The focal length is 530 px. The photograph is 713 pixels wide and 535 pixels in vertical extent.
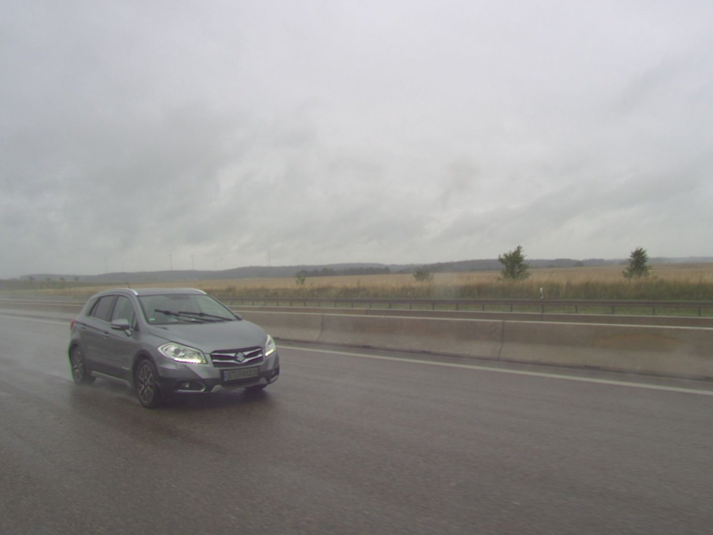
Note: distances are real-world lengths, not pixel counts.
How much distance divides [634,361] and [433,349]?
448 centimetres

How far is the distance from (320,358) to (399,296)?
29.9 m

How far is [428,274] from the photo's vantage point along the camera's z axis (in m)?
49.3

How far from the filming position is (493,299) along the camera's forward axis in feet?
114

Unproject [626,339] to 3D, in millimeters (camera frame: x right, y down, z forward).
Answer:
(4916, 1279, 9210)

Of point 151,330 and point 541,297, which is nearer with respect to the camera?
point 151,330

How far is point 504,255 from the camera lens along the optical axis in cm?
4151

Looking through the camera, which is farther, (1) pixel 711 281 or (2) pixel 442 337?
(1) pixel 711 281

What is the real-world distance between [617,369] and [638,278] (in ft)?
76.6

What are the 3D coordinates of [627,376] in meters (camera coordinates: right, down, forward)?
(4.76, 1.85, 8.85)

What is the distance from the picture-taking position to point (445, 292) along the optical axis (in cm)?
3821

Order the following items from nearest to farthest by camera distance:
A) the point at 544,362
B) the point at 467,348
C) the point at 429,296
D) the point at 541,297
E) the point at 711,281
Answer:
the point at 544,362 < the point at 467,348 < the point at 711,281 < the point at 541,297 < the point at 429,296

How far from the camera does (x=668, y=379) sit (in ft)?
27.7

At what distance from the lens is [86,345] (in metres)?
8.88

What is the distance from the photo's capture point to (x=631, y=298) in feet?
93.1

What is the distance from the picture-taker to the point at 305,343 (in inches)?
612

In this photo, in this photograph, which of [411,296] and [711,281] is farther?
[411,296]

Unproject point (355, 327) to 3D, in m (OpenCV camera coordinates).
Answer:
(0.01, 1.60, 14.33)

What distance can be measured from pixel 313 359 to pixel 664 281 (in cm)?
2459

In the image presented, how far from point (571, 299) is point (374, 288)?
17.6 m

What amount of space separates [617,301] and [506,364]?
71.3ft

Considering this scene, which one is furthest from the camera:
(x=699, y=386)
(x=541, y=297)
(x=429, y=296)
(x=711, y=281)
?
(x=429, y=296)

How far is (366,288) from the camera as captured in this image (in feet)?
149
